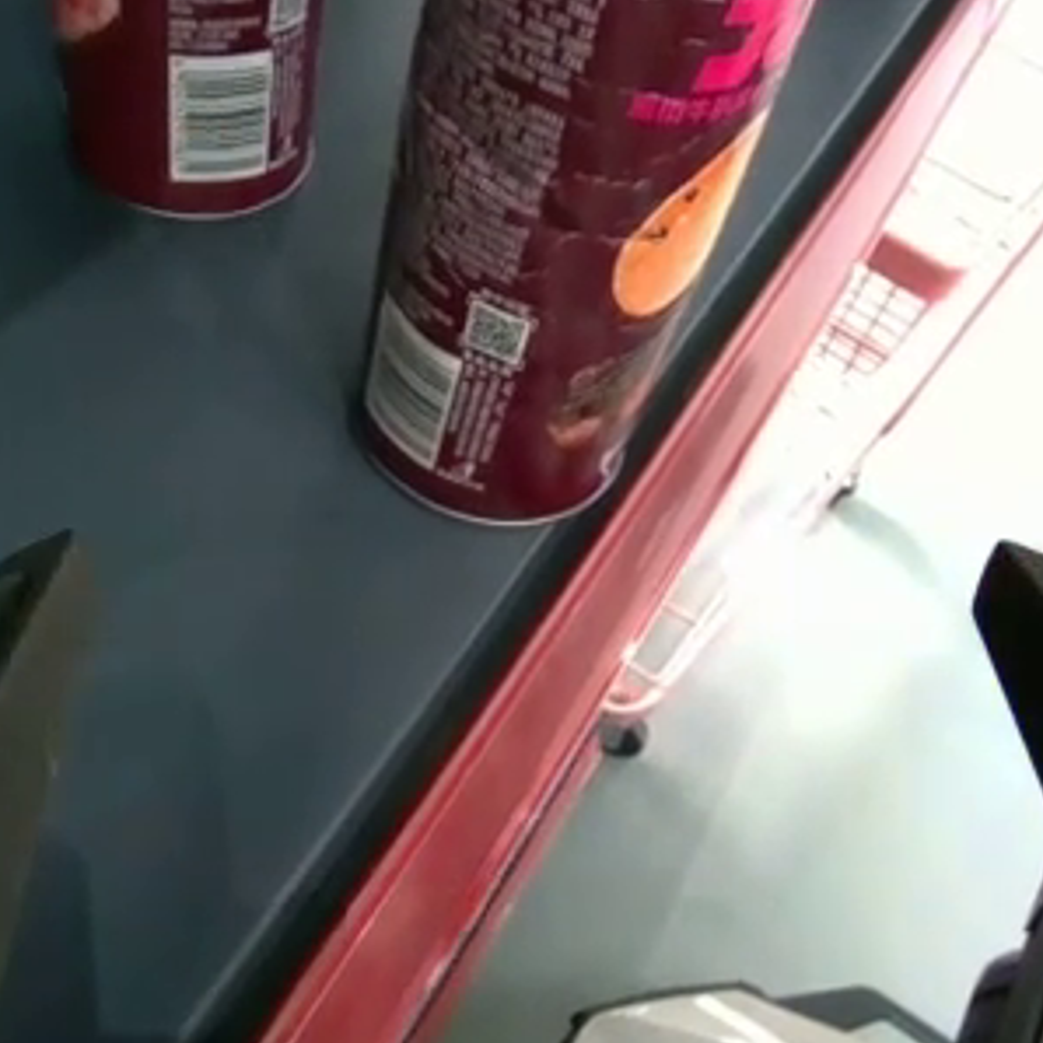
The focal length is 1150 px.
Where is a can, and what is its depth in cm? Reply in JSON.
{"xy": [593, 82], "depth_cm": 17.4}
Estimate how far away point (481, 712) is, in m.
0.238
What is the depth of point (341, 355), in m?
0.278
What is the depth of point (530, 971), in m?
1.138
